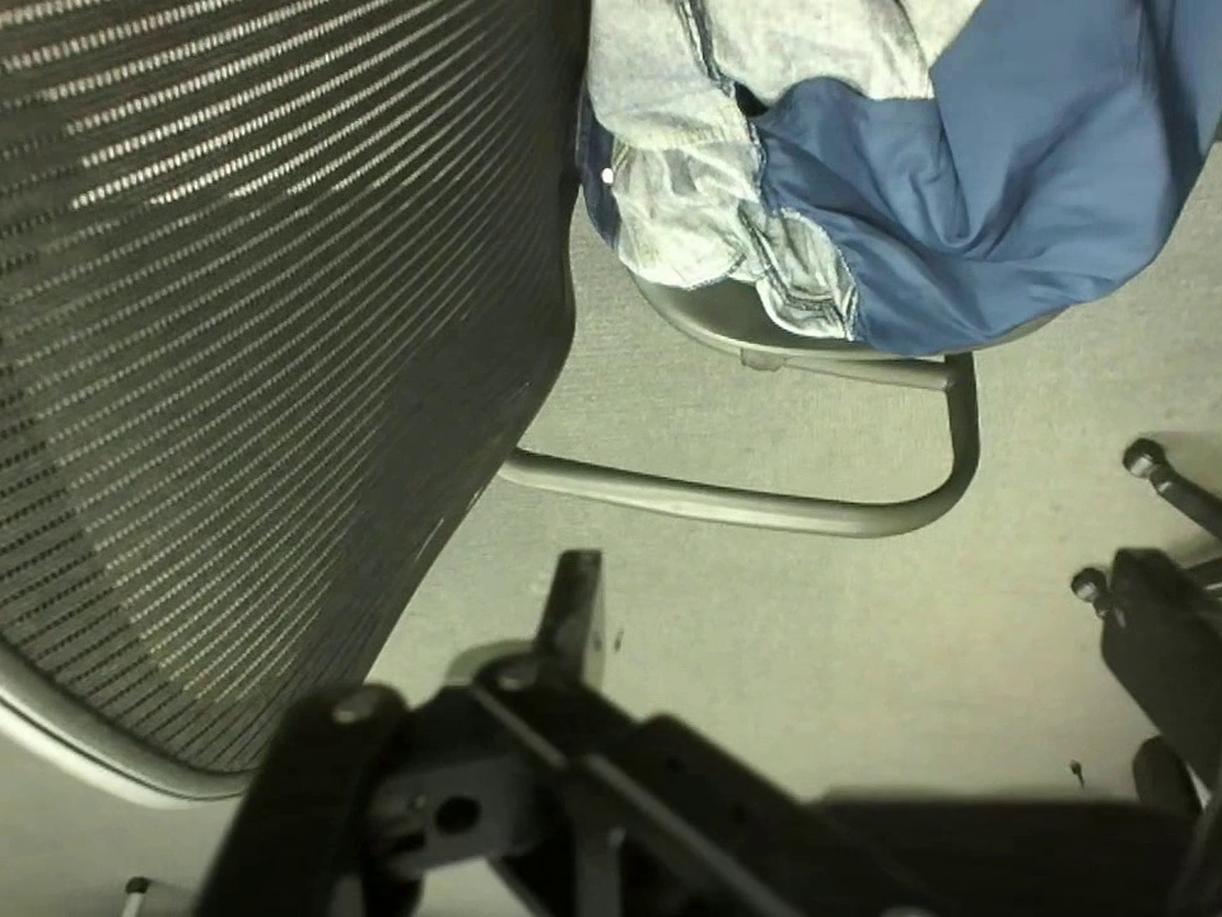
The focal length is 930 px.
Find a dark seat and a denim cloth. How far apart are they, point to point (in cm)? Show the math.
Dark seat: at (731, 316), depth ~ 74.6 cm
Denim cloth: at (973, 191), depth ~ 54.5 cm
Difference in the image plane ~ 13.5 cm
Depth difference = 74.6 - 54.5 = 20.1 cm
Total distance = sqrt(difference in the image plane**2 + depth difference**2) = sqrt(13.5**2 + 20.1**2) = 24.2 cm
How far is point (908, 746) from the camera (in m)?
2.25
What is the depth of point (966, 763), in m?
2.30
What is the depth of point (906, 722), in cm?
217.7
